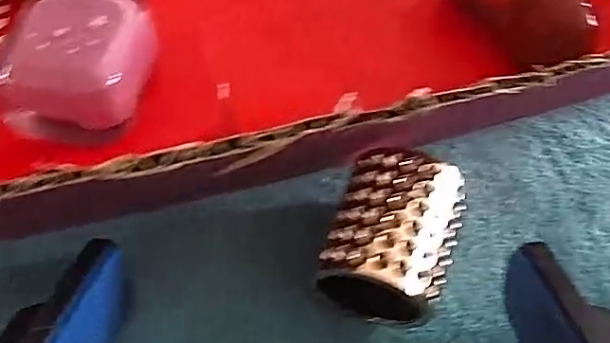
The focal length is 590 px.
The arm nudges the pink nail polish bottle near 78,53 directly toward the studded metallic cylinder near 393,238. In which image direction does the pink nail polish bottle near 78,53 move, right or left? right
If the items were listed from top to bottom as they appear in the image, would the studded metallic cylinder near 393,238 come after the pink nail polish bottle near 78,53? yes
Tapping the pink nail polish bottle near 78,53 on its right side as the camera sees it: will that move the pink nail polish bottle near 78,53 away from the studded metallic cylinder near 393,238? yes
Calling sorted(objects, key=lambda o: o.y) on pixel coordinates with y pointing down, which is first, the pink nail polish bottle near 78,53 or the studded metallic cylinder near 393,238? the pink nail polish bottle
